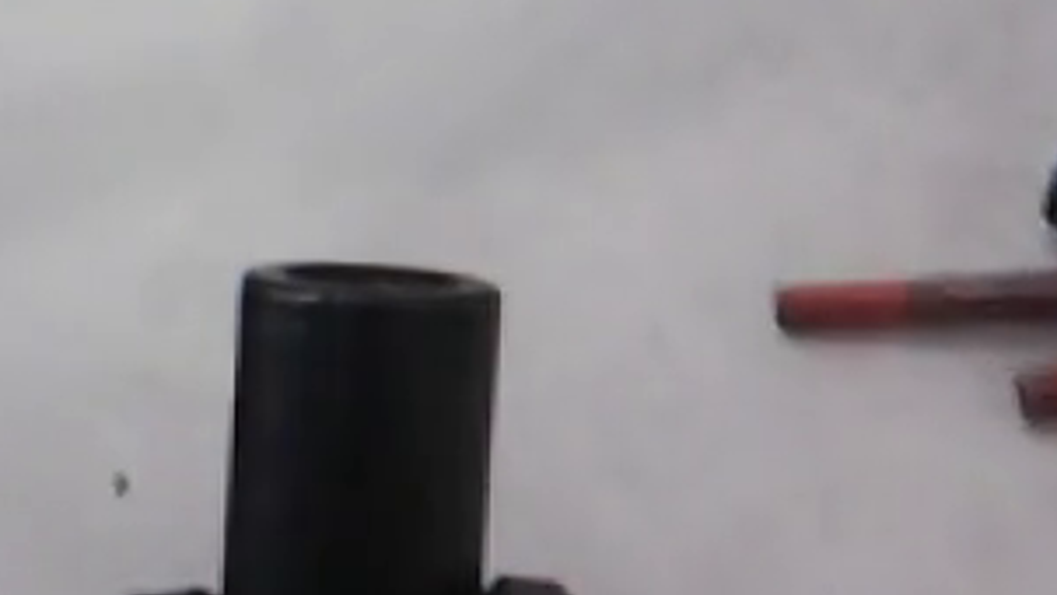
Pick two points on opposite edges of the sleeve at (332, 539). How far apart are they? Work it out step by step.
Physical span ≈ 1.7 cm
Edge pixels: (227, 532), (485, 550)
Span in pixels = √((485 − 227)² + (550 − 532)²) = 259 px
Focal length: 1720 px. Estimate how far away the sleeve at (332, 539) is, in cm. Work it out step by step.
Depth = focal length × physical span / span in pixels = 1720 × 1.7 / 259 = 11.3 cm
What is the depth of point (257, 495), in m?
0.114
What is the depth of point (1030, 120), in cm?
37.2
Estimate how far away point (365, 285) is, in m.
0.116
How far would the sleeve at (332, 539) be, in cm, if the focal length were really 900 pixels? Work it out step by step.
Depth = focal length × physical span / span in pixels = 900 × 1.7 / 259 = 5.9 cm
